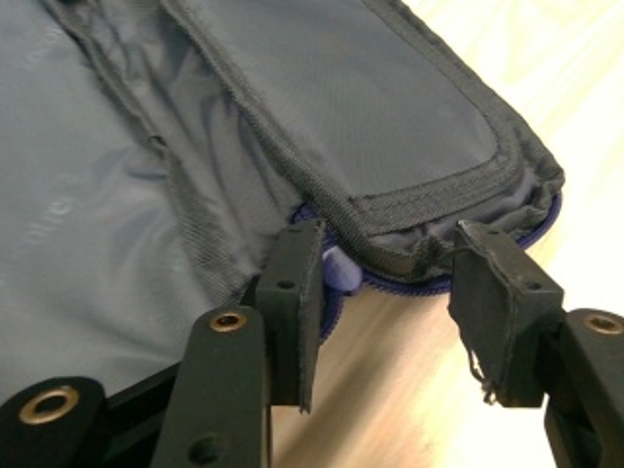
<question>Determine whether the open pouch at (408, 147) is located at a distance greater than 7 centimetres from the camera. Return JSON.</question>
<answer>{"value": true}</answer>
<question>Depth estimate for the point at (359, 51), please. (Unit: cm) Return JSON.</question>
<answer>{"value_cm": 19.2}</answer>
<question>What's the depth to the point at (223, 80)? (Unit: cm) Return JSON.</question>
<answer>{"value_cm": 17.2}</answer>
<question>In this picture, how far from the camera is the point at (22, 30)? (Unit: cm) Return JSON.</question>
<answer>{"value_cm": 20.3}</answer>
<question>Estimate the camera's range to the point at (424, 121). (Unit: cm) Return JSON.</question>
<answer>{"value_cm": 17.4}</answer>
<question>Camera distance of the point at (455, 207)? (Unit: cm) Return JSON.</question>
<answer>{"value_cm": 15.2}</answer>
